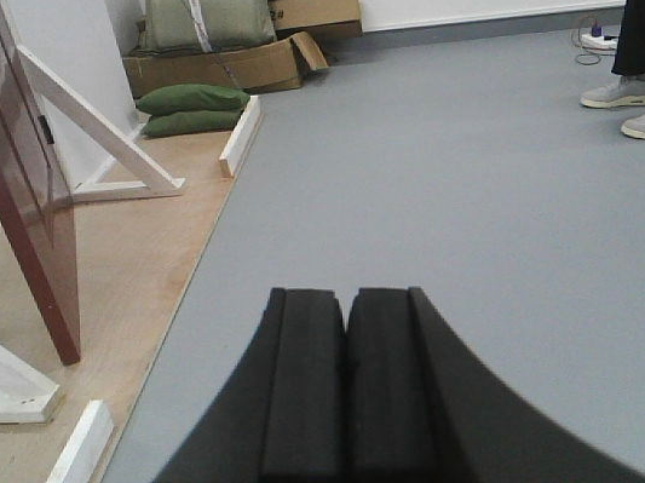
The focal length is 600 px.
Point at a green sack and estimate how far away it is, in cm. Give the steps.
Position in the image: (183, 96)
Edges: (137, 102), (245, 94)
Size in the image = sqrt((245 - 137)^2 + (102 - 94)^2) = 108 px
Physical size: about 46.6 cm
Distance = focal length * physical size / size in the image = 600 * 46.6 / 108 = 258.9 cm
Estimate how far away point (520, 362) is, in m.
1.292
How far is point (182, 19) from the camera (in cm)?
286.2
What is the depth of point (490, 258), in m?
1.624
